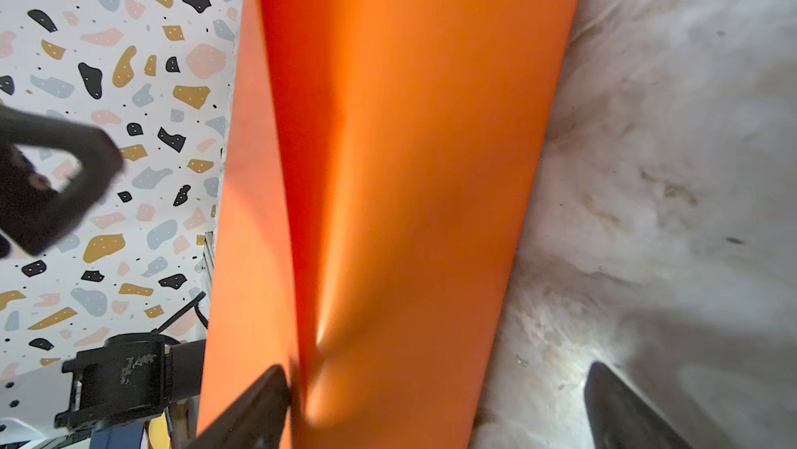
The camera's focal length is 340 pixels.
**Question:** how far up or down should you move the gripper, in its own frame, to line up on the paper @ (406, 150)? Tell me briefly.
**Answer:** Move 5.7 centimetres up.

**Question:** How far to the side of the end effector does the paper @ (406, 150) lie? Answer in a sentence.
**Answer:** To be in line with the paper @ (406, 150), the fingertips should slide 0.9 centimetres to the left.

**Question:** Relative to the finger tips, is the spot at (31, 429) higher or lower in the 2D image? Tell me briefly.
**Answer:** In the 2D image, the spot at (31, 429) appears lower than the finger tips.

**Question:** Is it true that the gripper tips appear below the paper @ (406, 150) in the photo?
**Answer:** Yes.

